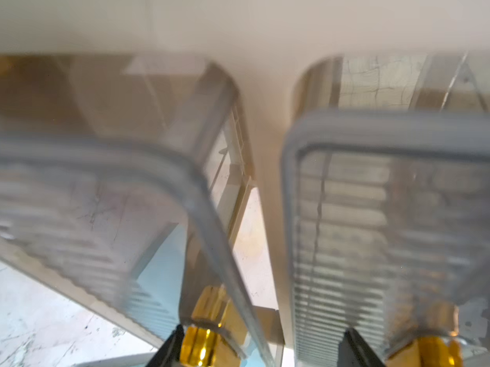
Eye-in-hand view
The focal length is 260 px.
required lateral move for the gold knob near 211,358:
left
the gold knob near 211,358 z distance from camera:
87 millimeters
